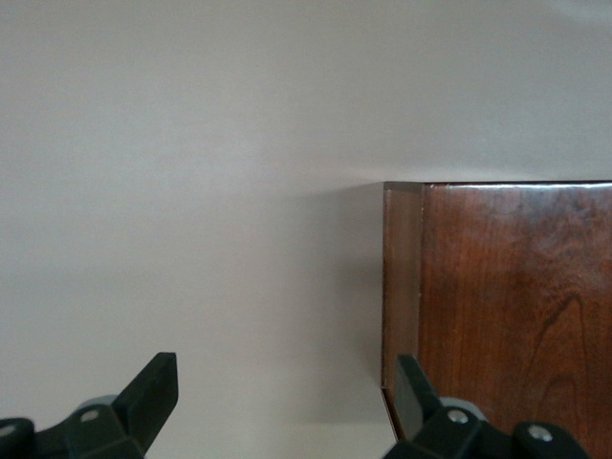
Of the spot at 47,380 and the spot at 509,58, the camera is farther from the spot at 47,380.
The estimated depth of the spot at 102,35 from the camera is 0.55 metres.
Measured in 3D, the distance from the spot at 282,393 to the spot at 142,426 is 0.55 metres.
